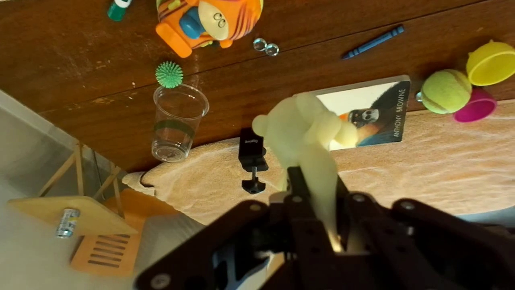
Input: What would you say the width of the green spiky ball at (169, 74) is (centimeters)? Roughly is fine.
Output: around 4 centimeters
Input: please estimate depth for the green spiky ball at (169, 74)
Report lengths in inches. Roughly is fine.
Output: around 17 inches
